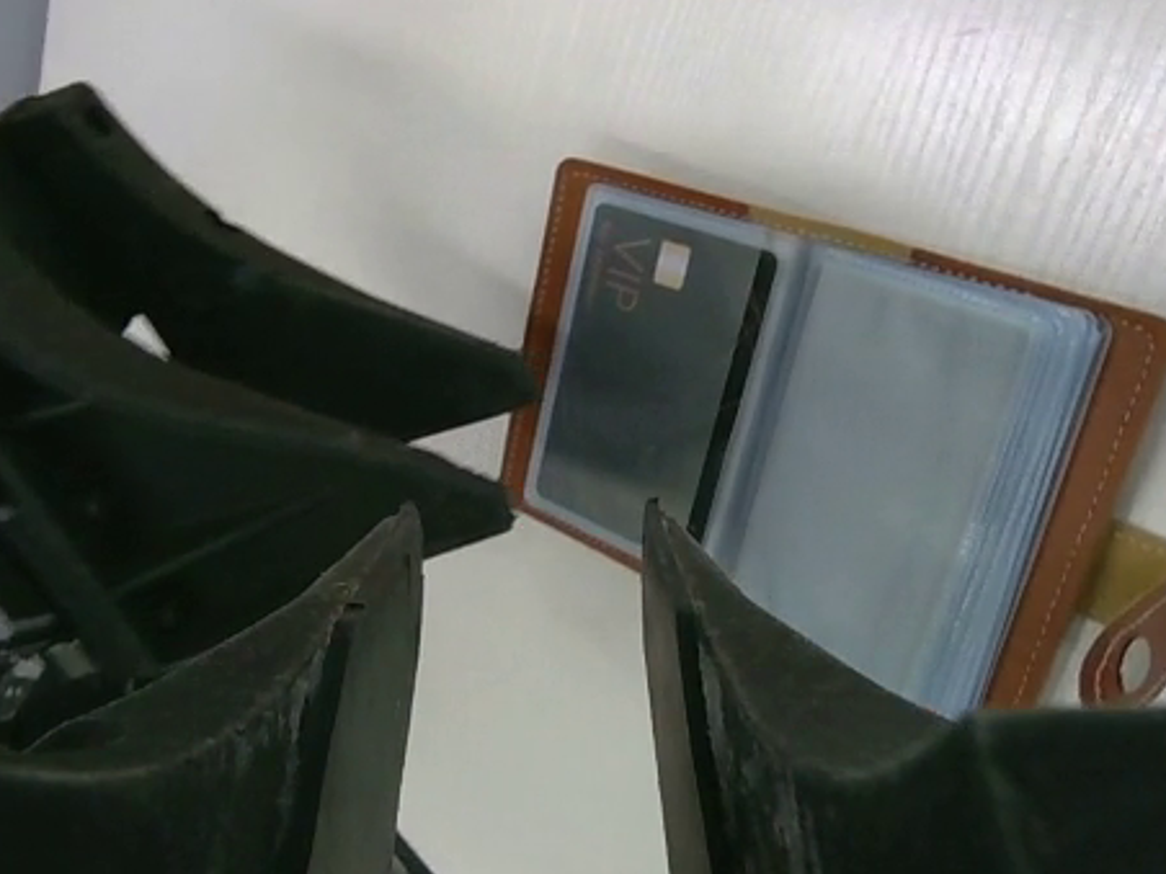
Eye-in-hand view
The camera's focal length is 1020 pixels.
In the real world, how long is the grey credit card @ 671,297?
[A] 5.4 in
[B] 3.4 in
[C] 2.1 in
B
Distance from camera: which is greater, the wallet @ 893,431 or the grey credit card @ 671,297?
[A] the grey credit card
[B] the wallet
A
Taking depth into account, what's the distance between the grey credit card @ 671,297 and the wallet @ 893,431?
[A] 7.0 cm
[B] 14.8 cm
A
